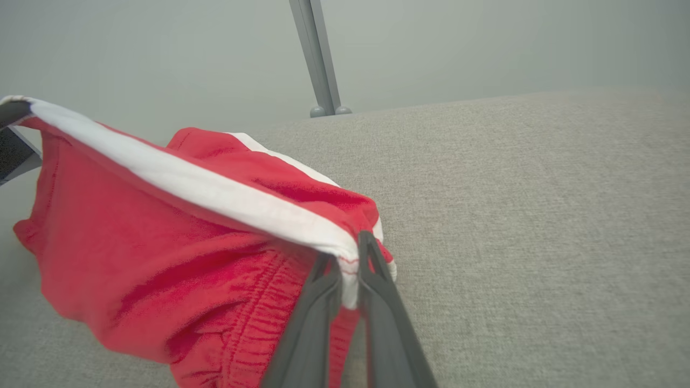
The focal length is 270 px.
How much distance separates the camera from the surface at (392, 22)? Measure in centimetres. The distance from the camera to the surface at (392, 22) is 48.4 cm.
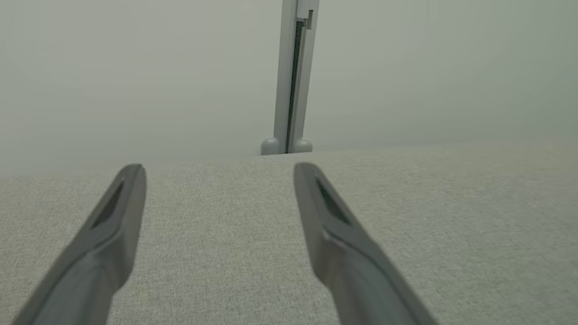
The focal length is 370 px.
How much distance separates the camera from the surface at (287, 98)? Measure in centimetres. The distance from the camera to the surface at (287, 98) is 78.1 cm.
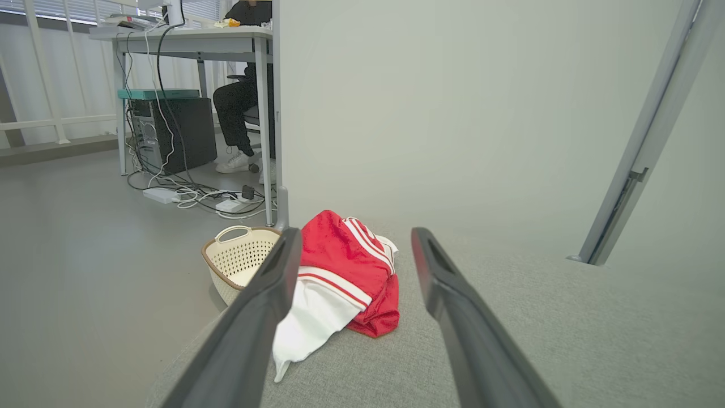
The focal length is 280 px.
How much distance separates the camera from the dark computer tower at (176, 135)? Measure in centimetres. The distance from the camera to the dark computer tower at (176, 135) is 164.1 cm.
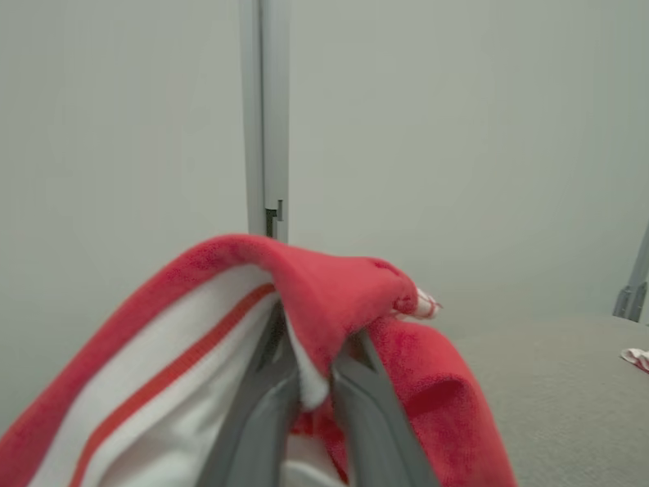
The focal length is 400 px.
How much distance separates the camera from the surface at (209, 137)? Measure in centimetres. The distance from the camera to the surface at (209, 137) is 59.7 cm.
